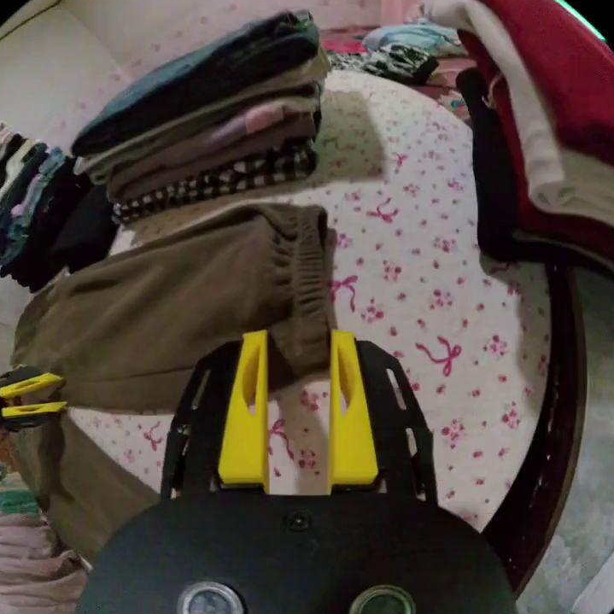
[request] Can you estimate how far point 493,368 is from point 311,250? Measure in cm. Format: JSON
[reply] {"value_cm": 16.0}
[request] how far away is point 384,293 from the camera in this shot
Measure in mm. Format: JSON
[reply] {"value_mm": 180}
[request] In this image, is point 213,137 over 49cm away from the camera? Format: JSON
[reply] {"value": false}
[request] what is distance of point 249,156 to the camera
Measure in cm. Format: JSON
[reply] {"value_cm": 24.4}
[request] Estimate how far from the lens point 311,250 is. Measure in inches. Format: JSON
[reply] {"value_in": 7.0}
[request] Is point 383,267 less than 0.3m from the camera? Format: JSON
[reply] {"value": true}
